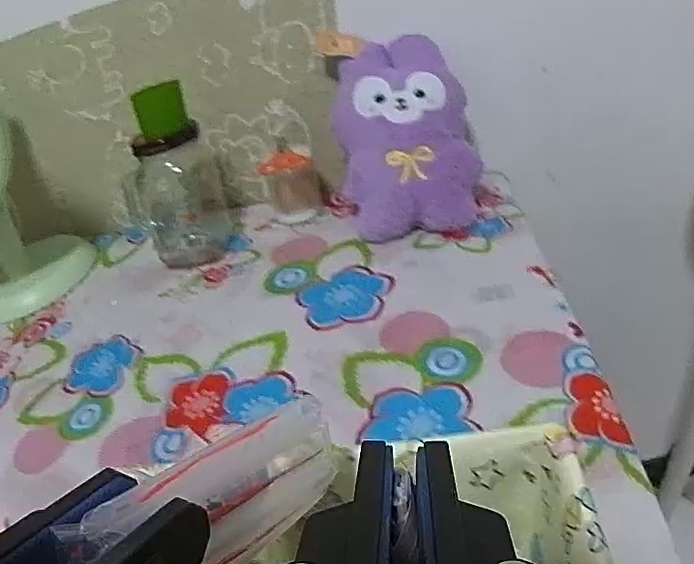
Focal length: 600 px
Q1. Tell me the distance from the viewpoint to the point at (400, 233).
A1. Close to 57 cm.

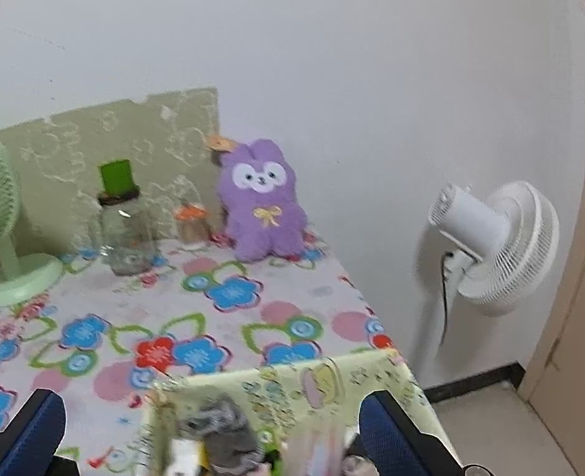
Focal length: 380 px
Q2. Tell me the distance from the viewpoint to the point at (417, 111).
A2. Close to 76 cm.

